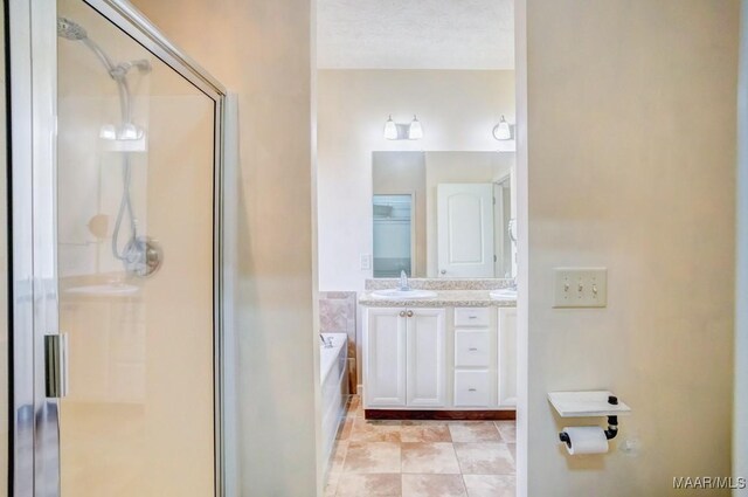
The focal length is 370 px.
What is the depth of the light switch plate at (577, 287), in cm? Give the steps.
Endpoints: (553, 287), (607, 287)
Physical size ≈ 17.1 cm
Size in pixels = 607 - 553 = 54 px
Distance from the camera = focal length × physical size / size in pixels = 370 × 17.1 / 54 = 117.2 cm
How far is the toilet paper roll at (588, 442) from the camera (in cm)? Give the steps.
Endpoints: (564, 443), (608, 441)
Physical size ≈ 13.3 cm
Size in pixels = √((608 - 564)² + (443 - 441)²) = 44 px
Distance from the camera = focal length × physical size / size in pixels = 370 × 13.3 / 44 = 111.8 cm
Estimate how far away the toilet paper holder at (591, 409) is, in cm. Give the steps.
Endpoints: (553, 408), (630, 408)
Physical size ≈ 23.7 cm
Size in pixels = 630 - 553 = 77 px
Distance from the camera = focal length × physical size / size in pixels = 370 × 23.7 / 77 = 113.9 cm
